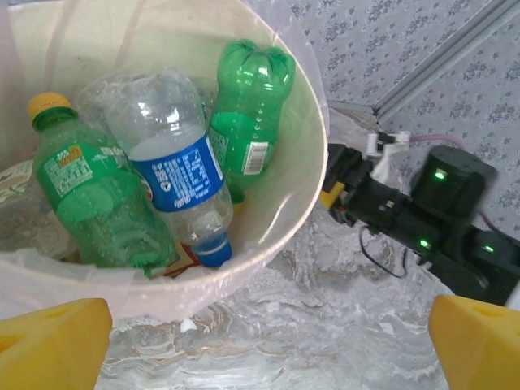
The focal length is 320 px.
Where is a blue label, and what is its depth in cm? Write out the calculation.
Location: (184, 178)
Endpoints: (150, 187), (217, 164)
Apparent span = sqrt((217 - 150)^2 + (187 - 164)^2) = 71 px
Physical span ≈ 4.8 cm
Depth = focal length * physical span / apparent span = 320 * 4.8 / 71 = 21.6 cm
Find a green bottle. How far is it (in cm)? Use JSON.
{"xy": [255, 76], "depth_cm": 24.0}
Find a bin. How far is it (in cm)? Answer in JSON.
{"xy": [58, 45], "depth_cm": 27.7}
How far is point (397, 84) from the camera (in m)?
0.836
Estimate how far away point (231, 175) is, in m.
0.279
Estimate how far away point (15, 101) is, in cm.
28.1
